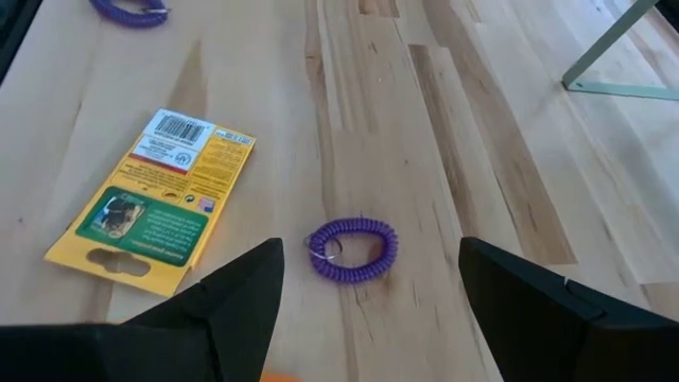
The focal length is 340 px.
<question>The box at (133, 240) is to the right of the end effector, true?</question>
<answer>no</answer>
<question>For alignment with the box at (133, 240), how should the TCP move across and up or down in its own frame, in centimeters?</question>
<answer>left: 13.1 cm, down: 3.8 cm</answer>
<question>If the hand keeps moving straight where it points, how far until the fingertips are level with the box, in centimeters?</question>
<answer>7.2 cm</answer>
